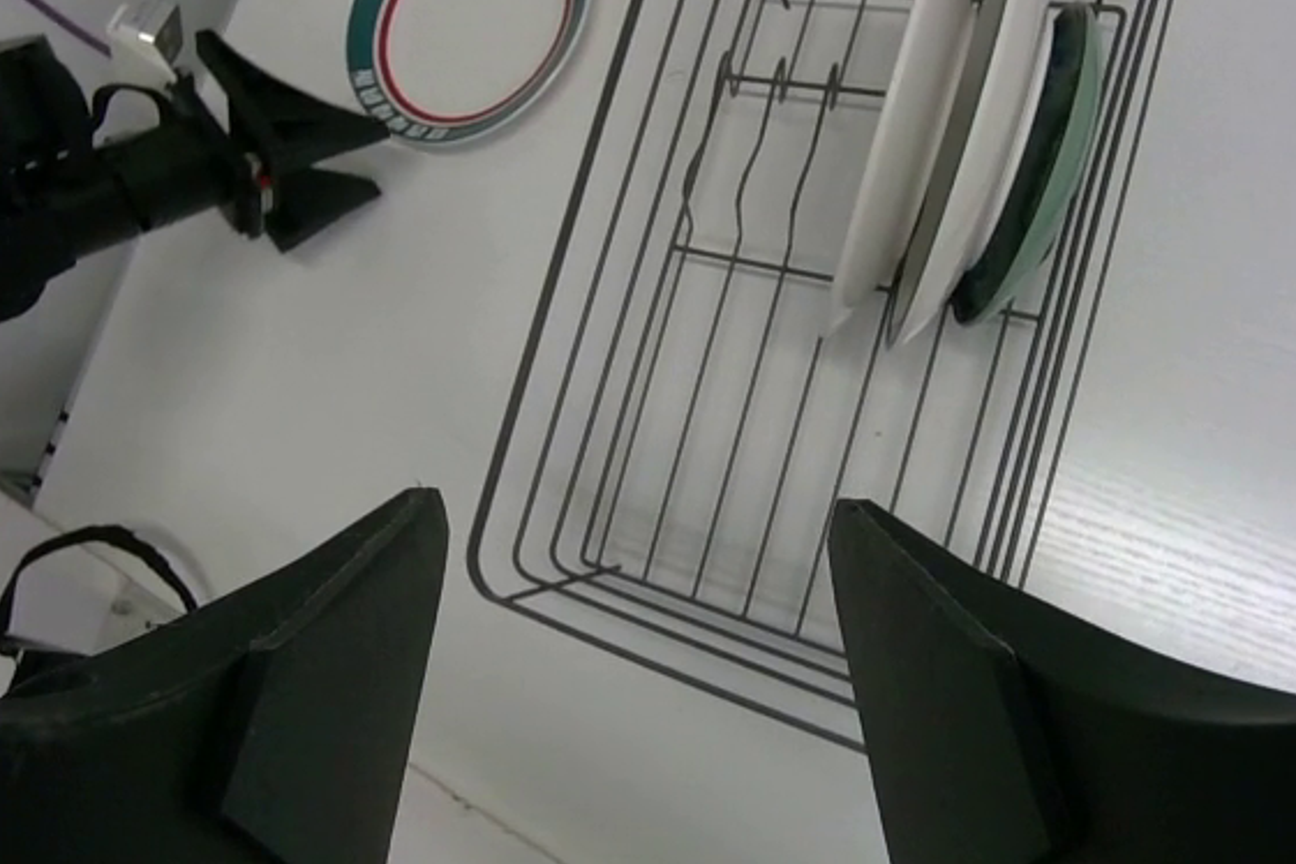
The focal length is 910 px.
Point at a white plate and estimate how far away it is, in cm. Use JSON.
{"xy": [987, 118], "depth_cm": 33.4}
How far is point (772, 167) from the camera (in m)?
0.545
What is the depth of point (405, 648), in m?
0.125
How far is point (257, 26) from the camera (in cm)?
73.0
